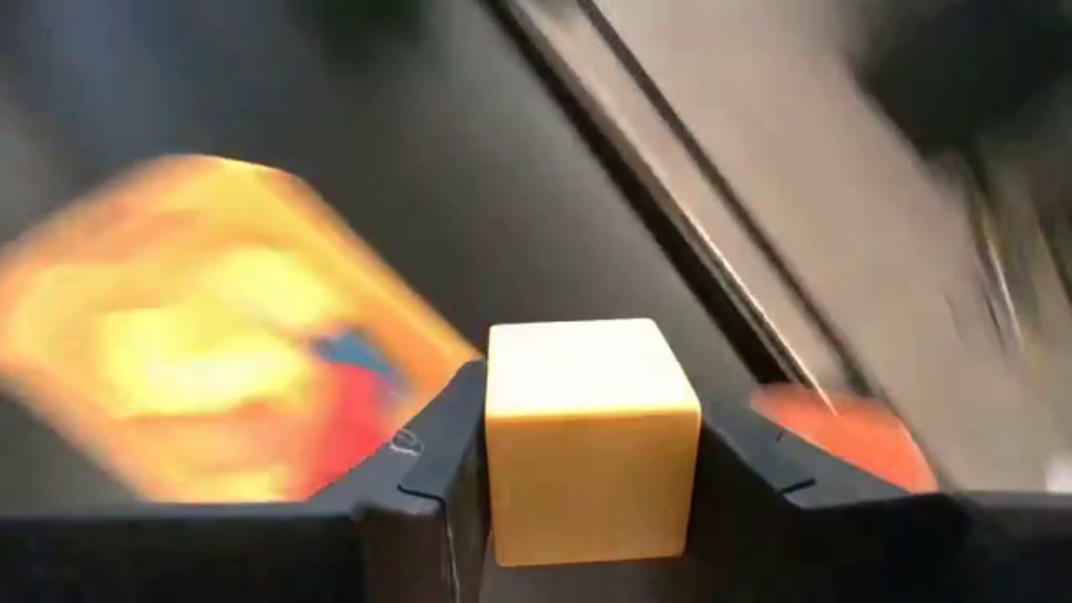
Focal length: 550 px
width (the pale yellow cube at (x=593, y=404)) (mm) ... 31
